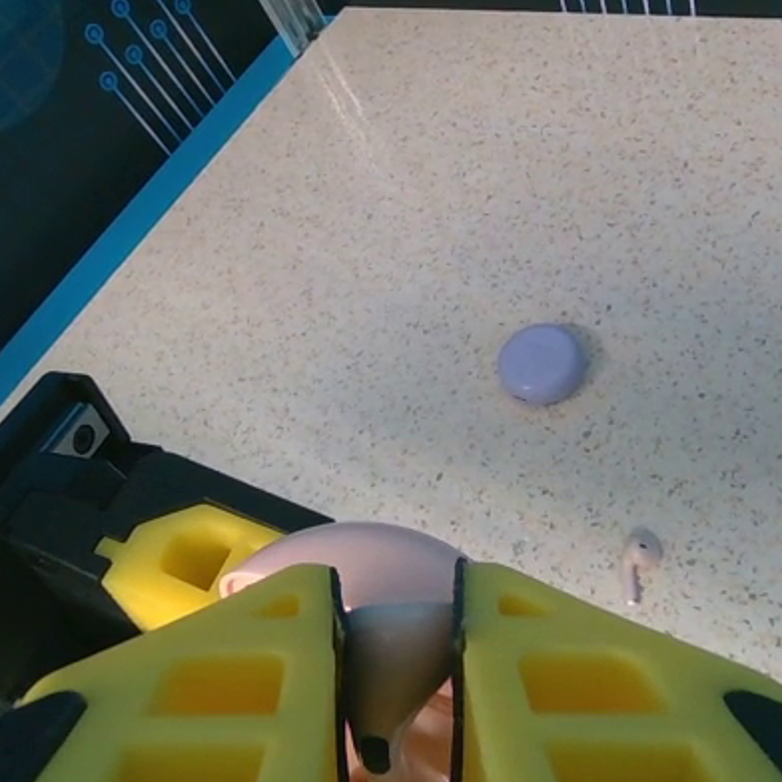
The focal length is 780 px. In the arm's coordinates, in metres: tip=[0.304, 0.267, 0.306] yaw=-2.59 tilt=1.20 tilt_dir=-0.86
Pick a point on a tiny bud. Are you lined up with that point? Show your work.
Tiny bud: at (639, 565)
Where the gripper would land if lowered vertically: (399, 609)
Gap right in the picture ≈ 0.006 m
Gap up in the picture ≈ 0.117 m
Picture right, in the arm's axes = (cos(yaw), sin(yaw)) = (cos(-2.59), sin(-2.59)) = (-0.852, -0.524)
Picture up, in the arm's axes = (-sin(yaw), cos(yaw)) = (0.524, -0.852)
Move = gap right × picture right + gap up × picture up = 0.006 × (-0.852, -0.524) + 0.117 × (0.524, -0.852) = (0.056, -0.103) m
Goal = tip + move = (0.304, 0.267) + (0.056, -0.103) = (0.360, 0.164) m
Length of the move = √(0.056² + (-0.103)²) = 0.117 m
Lined up (within 0.02 m)? 0.117 ≥ 0.02, so no
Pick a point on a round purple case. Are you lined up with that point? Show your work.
Round purple case: at (545, 364)
Where the gripper would land if lowered vertically: (399, 609)
Gap right in the picture ≈ -0.020 m (measured parallel to the ground, though from here the point appears right of the landing spot)
Gap up in the picture ≈ 0.232 m
Picture right, in the arm's axes = (cos(yaw), sin(yaw)) = (cos(-2.59), sin(-2.59)) = (-0.852, -0.524)
Picture up, in the arm's axes = (-sin(yaw), cos(yaw)) = (0.524, -0.852)
Move = gap right × picture right + gap up × picture up = -0.020 × (-0.852, -0.524) + 0.232 × (0.524, -0.852) = (0.139, -0.187) m
Goal = tip + move = (0.304, 0.267) + (0.139, -0.187) = (0.443, 0.080) m
Length of the move = √(0.139² + (-0.187)²) = 0.233 m
Lined up (within 0.02 m)? 0.233 ≥ 0.02, so no
